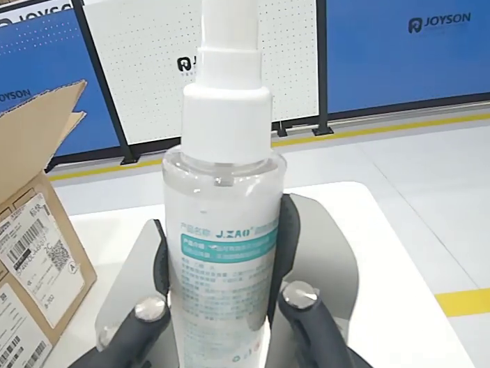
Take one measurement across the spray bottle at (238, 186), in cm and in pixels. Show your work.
Real size ~ 3.5 cm
Edge pixels: (163, 177), (281, 192)
Size in the image = sqrt((281 - 163)**2 + (192 - 177)**2) = 119 px
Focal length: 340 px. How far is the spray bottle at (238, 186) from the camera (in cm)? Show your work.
Distance = focal length * real size / size in the image = 340 * 3.5 / 119 = 10.0 cm
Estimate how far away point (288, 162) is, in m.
2.076
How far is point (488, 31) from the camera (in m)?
2.185
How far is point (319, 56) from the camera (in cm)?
228.0
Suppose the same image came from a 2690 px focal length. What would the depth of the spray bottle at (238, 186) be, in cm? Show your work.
Distance = focal length * real size / size in the image = 2690 * 3.5 / 119 = 79.1 cm
